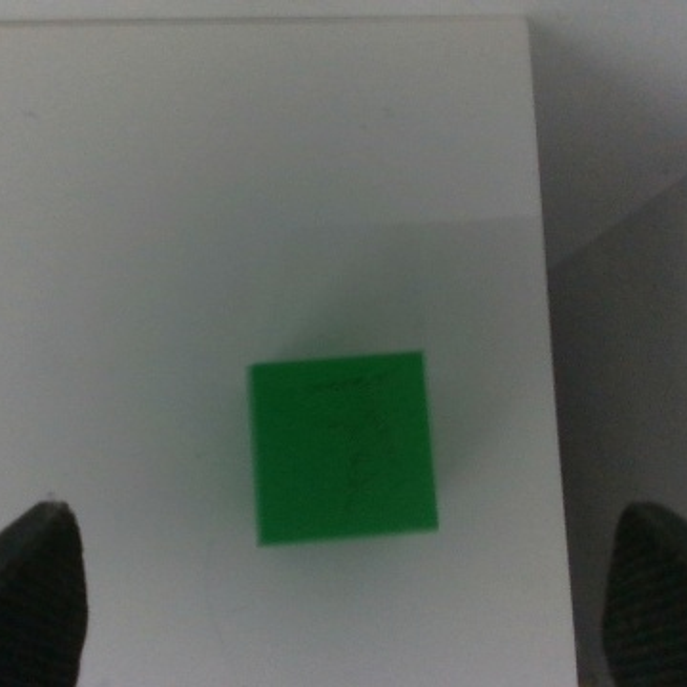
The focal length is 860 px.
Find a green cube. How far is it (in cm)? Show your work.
Position in the image: (340, 449)
Endpoints: (334, 356), (349, 539)
Apparent span = √((349 - 334)² + (539 - 356)²) = 184 px
Physical span ≈ 5.0 cm
Distance from the camera = focal length × physical span / apparent span = 860 × 5.0 / 184 = 23.4 cm
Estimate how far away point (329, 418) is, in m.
0.236
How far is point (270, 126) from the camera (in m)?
0.307
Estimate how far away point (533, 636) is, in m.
0.287
